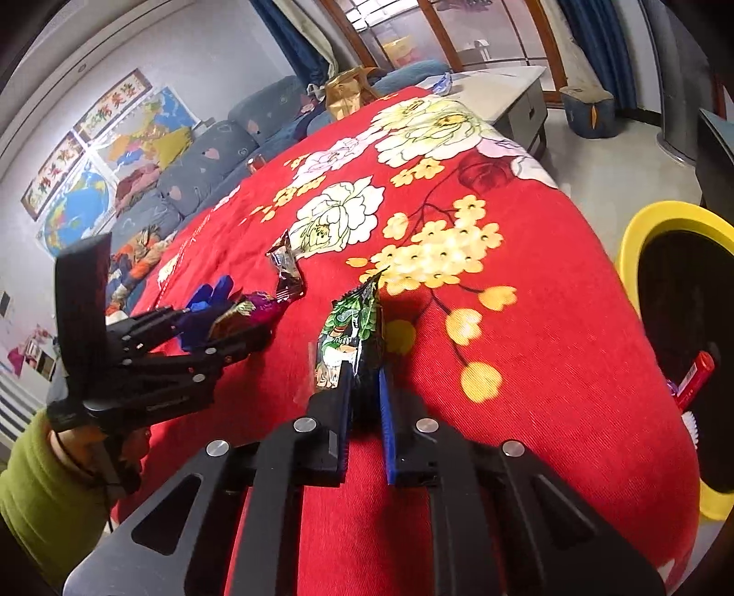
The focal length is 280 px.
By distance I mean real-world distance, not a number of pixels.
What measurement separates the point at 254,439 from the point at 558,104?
2253 mm

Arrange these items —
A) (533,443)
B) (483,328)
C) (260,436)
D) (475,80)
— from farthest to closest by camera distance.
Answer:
1. (475,80)
2. (260,436)
3. (483,328)
4. (533,443)

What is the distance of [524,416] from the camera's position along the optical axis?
0.279 feet

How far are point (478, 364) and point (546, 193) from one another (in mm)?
124

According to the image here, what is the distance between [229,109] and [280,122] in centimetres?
66.0

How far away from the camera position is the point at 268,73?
2266 mm

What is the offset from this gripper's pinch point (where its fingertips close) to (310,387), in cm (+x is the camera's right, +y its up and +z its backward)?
(-3.1, -1.0, -1.7)

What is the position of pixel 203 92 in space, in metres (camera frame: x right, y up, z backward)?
(-1.660, 2.141, -1.937)

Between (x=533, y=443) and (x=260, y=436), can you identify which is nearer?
(x=533, y=443)

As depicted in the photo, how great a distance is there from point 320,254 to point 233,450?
164 mm

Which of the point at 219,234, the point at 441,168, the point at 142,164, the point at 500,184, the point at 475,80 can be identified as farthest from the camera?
the point at 142,164

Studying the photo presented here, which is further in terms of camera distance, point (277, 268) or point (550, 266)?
point (277, 268)

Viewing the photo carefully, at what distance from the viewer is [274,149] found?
1.828m

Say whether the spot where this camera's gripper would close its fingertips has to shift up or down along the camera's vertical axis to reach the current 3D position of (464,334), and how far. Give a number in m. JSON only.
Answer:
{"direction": "up", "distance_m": 0.021}

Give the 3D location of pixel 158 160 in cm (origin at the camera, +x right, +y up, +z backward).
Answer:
(-193.0, 131.4, -186.7)

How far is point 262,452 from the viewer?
2.51 inches

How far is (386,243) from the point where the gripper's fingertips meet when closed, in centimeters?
10.0

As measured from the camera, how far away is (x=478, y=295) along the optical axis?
127mm

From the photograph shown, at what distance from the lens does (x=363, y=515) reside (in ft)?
0.292

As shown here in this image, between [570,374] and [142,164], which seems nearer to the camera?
[570,374]

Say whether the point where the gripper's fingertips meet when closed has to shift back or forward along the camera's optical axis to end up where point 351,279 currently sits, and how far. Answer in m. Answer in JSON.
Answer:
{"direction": "forward", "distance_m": 0.048}

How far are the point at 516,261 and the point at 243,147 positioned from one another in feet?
9.003

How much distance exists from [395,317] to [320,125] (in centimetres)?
190.2

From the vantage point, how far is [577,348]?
8.8cm

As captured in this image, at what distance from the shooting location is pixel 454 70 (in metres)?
1.553

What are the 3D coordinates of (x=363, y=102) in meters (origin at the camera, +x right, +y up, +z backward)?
(-0.004, 0.656, -0.762)

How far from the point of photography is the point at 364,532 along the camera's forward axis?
0.272 feet
